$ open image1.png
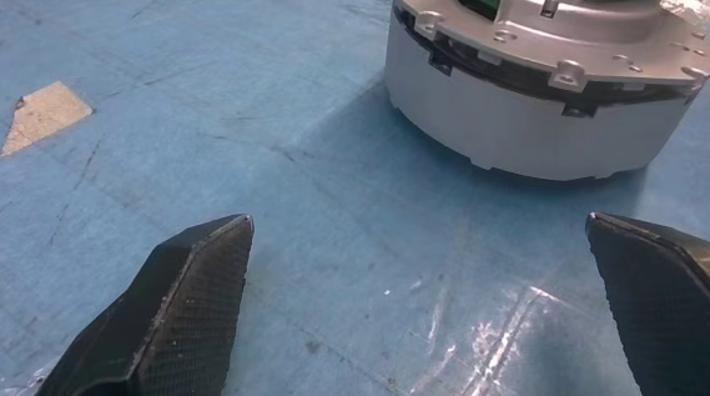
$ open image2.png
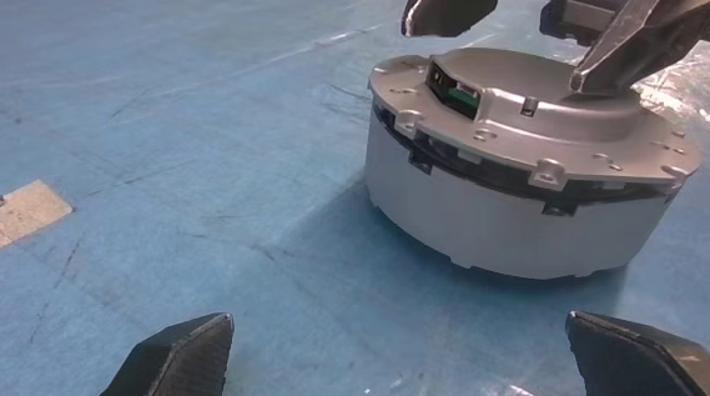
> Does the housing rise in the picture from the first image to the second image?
no
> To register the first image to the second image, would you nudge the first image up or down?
down
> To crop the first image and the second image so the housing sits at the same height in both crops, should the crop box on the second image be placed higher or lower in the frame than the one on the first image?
lower
